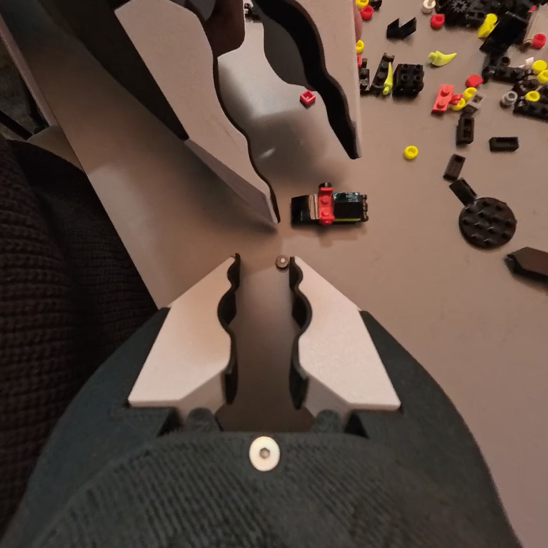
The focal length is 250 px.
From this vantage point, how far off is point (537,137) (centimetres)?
Approximately 17.1 centimetres.
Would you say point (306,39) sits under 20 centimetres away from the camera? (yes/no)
yes
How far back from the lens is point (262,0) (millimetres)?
The depth is 103 millimetres.
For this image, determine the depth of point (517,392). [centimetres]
It's 14.6 centimetres away.
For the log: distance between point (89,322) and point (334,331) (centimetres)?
It comes to 11.9 centimetres.
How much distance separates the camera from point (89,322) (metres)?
It's roughly 0.122 metres from the lens.
